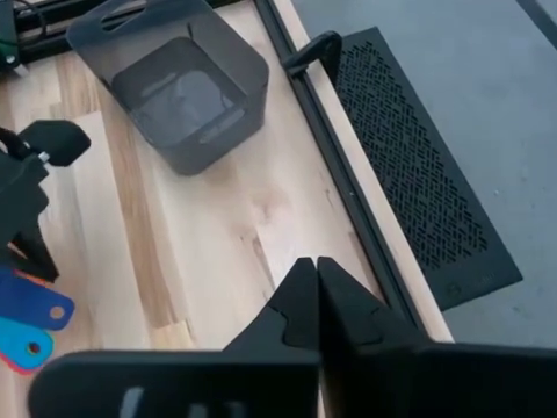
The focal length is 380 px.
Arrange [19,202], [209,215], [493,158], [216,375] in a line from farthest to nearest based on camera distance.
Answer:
[493,158]
[209,215]
[19,202]
[216,375]

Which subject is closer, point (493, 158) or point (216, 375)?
point (216, 375)

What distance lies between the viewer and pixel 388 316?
7.0 centimetres

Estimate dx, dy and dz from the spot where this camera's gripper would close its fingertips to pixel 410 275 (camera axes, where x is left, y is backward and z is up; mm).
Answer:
(-118, -250, -45)

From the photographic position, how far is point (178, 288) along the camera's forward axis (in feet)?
1.202

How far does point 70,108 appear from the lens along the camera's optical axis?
446 mm

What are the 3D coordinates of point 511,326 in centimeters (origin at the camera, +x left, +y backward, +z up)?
(-63.2, -101.6, -32.1)

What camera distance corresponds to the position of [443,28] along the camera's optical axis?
1.403 meters

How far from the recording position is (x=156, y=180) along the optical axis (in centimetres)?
41.2

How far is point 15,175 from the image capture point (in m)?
0.228

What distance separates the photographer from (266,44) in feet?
1.564

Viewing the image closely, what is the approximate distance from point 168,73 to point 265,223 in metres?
0.233

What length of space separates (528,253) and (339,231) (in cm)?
97.7

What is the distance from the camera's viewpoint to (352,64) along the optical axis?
1121 mm

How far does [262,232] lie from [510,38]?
1478mm

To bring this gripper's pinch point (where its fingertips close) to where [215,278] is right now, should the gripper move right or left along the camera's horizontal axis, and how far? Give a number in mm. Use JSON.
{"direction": "left", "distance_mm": 72}

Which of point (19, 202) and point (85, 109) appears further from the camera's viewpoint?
point (85, 109)

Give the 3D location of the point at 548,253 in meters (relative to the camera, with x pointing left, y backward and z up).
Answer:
(-0.788, -1.094, -0.131)

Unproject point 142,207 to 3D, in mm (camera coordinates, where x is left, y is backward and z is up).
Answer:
(148, -400, 2)

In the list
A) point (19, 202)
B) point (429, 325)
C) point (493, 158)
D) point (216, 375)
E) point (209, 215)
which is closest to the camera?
point (216, 375)

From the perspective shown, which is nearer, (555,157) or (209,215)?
(209,215)

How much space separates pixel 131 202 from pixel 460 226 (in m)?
0.840

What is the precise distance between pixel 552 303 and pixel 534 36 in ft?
3.244

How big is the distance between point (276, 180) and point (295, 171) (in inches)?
0.93

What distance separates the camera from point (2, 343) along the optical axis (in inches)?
11.29

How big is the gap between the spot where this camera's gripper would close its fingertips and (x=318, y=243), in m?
0.276

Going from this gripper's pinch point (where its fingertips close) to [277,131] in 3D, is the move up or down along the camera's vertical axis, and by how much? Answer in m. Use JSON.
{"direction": "up", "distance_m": 0.109}
